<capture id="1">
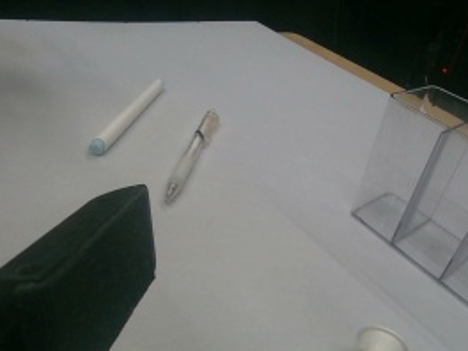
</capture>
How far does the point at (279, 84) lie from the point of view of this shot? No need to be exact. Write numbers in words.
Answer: fifty centimetres
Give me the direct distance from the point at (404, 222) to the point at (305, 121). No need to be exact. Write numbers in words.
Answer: nineteen centimetres
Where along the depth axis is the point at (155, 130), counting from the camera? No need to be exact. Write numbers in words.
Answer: thirty-seven centimetres
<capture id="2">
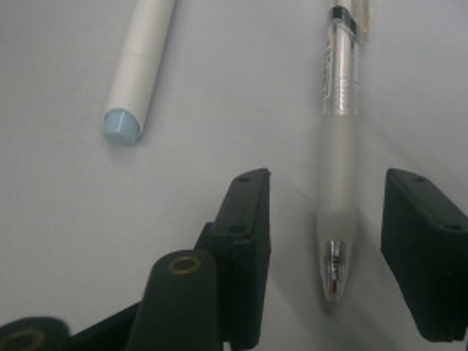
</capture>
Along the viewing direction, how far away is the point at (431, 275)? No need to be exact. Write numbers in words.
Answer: seven centimetres
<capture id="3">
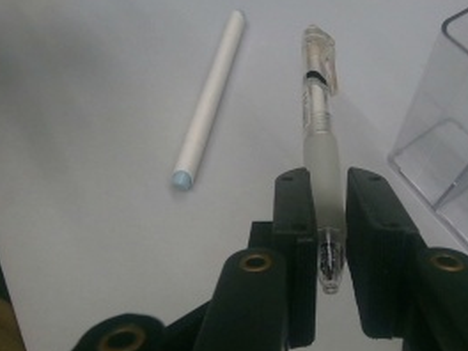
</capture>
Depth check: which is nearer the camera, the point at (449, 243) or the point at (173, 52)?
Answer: the point at (449, 243)
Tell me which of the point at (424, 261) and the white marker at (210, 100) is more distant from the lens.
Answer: the white marker at (210, 100)
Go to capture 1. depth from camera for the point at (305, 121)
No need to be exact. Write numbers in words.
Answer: forty-two centimetres
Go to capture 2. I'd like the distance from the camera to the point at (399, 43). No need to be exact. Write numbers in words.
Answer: thirteen centimetres
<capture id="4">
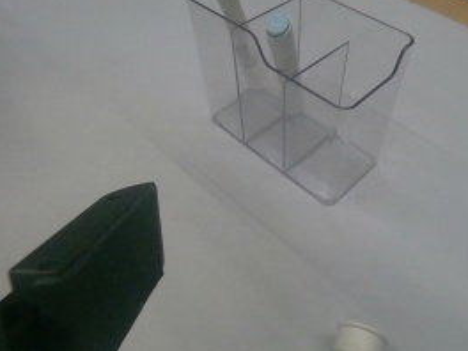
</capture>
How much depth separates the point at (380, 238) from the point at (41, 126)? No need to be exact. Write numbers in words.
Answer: nine centimetres
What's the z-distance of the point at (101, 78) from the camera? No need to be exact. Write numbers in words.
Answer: thirty-six centimetres
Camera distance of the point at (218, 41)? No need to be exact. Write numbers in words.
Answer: twenty-four centimetres
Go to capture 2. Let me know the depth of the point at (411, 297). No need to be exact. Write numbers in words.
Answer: eight centimetres
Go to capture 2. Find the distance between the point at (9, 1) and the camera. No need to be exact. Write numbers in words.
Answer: seventeen centimetres
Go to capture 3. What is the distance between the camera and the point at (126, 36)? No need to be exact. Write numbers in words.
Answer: thirty centimetres
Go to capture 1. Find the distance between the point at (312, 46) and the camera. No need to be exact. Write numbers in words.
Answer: seventy-four centimetres
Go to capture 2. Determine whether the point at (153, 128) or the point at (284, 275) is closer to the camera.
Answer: the point at (284, 275)
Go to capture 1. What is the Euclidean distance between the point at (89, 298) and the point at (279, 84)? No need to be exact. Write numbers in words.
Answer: forty-seven centimetres
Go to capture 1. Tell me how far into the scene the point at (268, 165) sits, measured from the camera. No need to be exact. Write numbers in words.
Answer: thirty-four centimetres
